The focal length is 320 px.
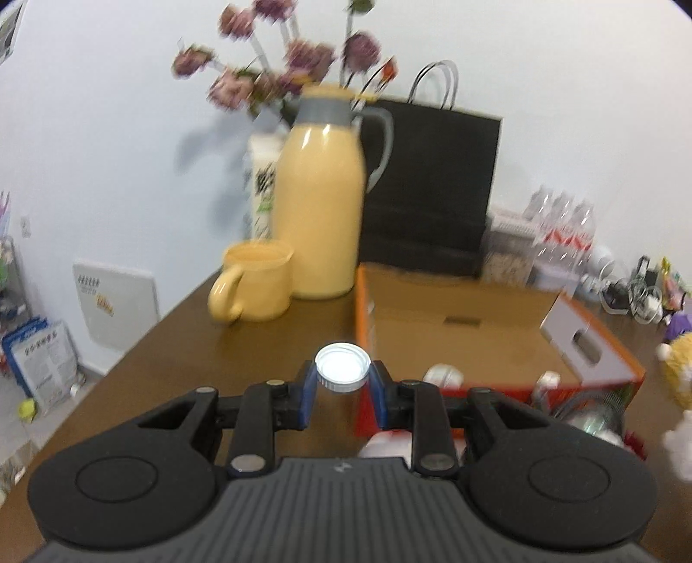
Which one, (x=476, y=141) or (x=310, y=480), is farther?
(x=476, y=141)

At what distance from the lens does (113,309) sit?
0.896 meters

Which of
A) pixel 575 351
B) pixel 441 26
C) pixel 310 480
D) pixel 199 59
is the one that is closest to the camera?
pixel 310 480

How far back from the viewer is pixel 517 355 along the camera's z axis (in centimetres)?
39.2

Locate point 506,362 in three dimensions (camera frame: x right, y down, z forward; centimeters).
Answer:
(21.2, 9.6, 37.7)

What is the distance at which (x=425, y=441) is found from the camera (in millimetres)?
70

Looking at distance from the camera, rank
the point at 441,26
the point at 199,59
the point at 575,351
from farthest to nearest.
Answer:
1. the point at 441,26
2. the point at 199,59
3. the point at 575,351

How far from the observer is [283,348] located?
1.195ft

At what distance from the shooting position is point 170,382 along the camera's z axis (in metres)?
0.287

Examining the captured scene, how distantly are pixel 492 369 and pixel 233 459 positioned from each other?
14.65 inches

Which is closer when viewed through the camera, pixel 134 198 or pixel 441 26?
pixel 441 26

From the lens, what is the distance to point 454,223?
0.561 meters

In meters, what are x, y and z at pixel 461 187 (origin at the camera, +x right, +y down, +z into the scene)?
(0.211, -0.183, 0.535)

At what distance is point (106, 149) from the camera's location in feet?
2.242

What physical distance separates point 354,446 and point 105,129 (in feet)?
3.304

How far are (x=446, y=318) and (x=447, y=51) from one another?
54.6 cm

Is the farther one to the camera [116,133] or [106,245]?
[106,245]

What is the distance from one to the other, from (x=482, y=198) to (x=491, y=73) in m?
0.301

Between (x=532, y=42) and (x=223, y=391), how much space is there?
85.9 centimetres

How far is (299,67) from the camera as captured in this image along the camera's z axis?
39.9 cm

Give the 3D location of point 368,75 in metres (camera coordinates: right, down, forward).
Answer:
(0.050, -0.439, 0.559)

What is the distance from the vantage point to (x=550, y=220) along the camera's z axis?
1.972 feet

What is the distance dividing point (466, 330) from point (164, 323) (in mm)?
418
